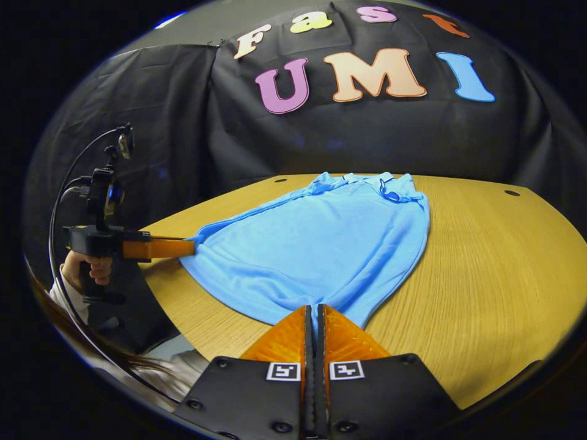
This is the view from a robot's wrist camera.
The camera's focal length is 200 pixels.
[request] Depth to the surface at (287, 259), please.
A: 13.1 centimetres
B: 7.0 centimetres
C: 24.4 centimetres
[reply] C
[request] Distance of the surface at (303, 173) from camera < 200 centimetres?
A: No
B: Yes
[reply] B
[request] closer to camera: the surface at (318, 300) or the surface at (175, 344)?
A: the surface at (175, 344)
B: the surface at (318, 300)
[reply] B
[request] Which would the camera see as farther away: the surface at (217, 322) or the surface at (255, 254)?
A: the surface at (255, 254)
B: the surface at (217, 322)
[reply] A
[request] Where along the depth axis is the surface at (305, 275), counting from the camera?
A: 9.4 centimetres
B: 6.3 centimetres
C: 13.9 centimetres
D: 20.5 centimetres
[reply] D
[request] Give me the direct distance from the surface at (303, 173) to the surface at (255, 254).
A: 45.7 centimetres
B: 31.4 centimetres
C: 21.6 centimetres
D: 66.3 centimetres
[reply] D
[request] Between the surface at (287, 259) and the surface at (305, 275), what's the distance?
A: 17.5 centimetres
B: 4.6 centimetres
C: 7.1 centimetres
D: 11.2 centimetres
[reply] B
